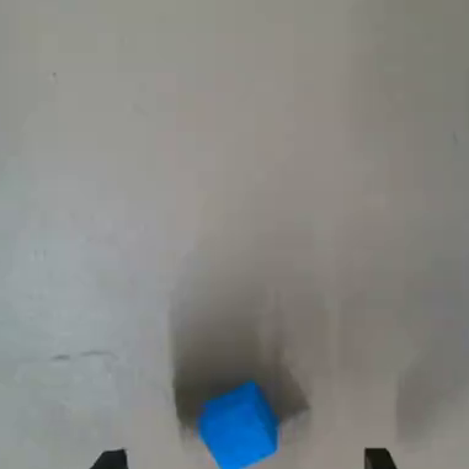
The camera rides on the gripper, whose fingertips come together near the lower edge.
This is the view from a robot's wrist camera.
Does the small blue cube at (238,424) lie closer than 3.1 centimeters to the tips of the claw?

yes

